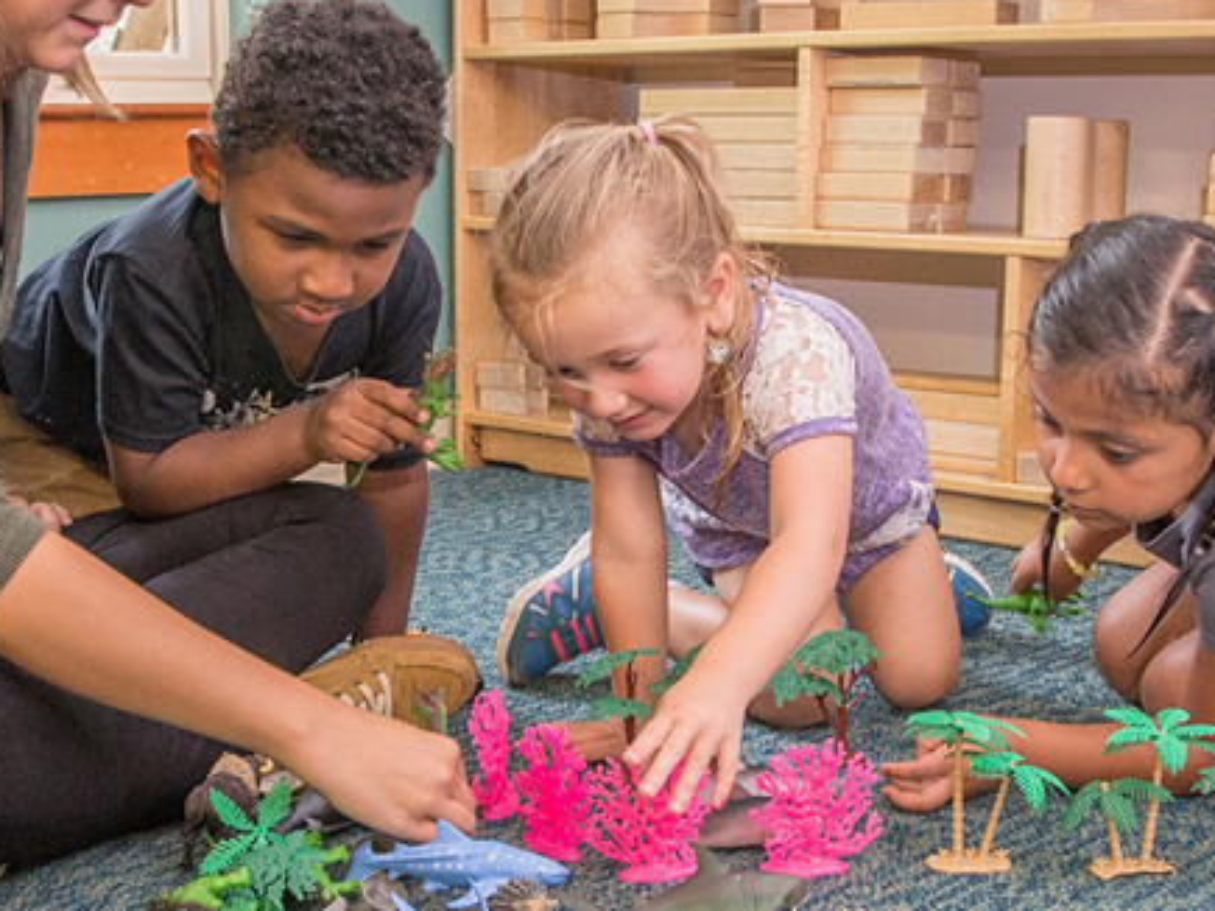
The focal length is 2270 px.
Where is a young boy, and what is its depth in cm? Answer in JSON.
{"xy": [261, 297], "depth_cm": 186.7}
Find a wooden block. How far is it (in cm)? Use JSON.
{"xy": [1143, 9], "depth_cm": 248.0}
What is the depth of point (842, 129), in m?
2.692
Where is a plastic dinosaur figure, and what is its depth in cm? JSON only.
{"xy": [434, 412], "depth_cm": 194.5}
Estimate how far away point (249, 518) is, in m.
1.965
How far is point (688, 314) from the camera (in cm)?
178.2
